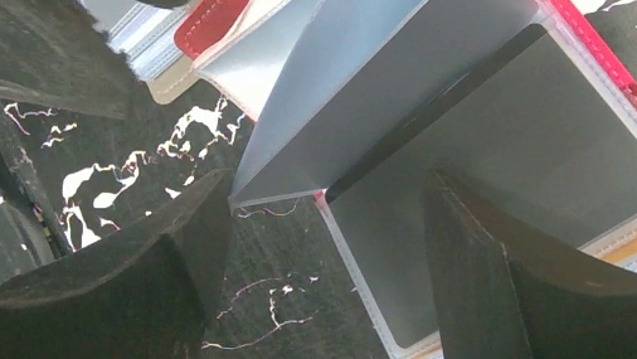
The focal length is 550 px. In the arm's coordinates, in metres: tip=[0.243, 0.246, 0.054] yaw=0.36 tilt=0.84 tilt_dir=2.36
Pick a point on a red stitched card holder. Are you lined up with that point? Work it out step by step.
Red stitched card holder: at (505, 92)
Going straight down, the gripper lands at: (334, 176)
Gap right in the picture ≈ 0.045 m
Gap up in the picture ≈ 0.025 m
Picture right, in the arm's axes = (cos(yaw), sin(yaw)) = (cos(0.36), sin(0.36)) = (0.936, 0.352)
Picture up, in the arm's axes = (-sin(yaw), cos(yaw)) = (-0.352, 0.936)
Move = gap right * picture right + gap up * picture up = 0.045 * (0.936, 0.352) + 0.025 * (-0.352, 0.936) = (0.033, 0.039) m
New position = tip + move = (0.243, 0.246) + (0.033, 0.039) = (0.276, 0.285) m
Distance to move = sqrt(0.033^2 + 0.039^2) = 0.051 m
Lined up (within 0.02 m)? 0.051 >= 0.02, so no
